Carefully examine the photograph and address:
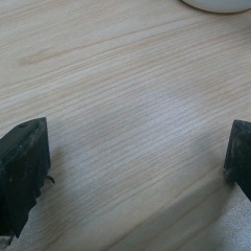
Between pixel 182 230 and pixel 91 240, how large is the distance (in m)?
0.039

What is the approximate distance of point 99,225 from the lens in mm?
96

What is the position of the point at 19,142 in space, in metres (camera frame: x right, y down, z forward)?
(-0.034, 0.005, 0.070)

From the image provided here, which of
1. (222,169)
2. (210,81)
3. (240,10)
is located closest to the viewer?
(222,169)

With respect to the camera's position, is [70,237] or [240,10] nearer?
[70,237]

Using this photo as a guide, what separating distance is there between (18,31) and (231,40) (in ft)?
0.445

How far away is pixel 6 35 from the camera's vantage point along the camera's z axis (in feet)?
0.456

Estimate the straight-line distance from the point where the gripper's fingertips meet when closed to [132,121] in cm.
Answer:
1.0

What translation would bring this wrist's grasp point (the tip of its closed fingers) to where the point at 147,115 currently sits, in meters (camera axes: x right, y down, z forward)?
(0.006, -0.013, 0.005)

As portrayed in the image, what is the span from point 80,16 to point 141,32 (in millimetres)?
43

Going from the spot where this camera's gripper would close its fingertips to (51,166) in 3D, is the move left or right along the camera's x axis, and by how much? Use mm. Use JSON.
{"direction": "left", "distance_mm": 40}

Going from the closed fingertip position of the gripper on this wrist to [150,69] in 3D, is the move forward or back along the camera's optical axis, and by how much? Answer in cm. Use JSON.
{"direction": "forward", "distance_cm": 1.9}

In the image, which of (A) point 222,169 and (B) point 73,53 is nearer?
(A) point 222,169

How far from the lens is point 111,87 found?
4.96 inches

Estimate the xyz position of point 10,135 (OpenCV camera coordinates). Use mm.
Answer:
(-39, 3, 75)

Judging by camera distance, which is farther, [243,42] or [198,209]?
[243,42]

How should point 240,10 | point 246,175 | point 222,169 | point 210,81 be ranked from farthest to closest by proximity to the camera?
point 240,10
point 210,81
point 222,169
point 246,175

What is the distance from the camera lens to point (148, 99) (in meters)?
0.123

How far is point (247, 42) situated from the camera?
14.6 cm

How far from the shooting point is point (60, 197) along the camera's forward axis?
0.327 feet

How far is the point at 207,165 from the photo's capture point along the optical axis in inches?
4.32

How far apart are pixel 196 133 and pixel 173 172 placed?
2.4 cm

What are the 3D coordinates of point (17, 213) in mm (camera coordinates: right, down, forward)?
(-32, 26, 65)

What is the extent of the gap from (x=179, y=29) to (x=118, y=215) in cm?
11.9

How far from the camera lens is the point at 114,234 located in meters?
0.094

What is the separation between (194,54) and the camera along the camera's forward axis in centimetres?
13.9
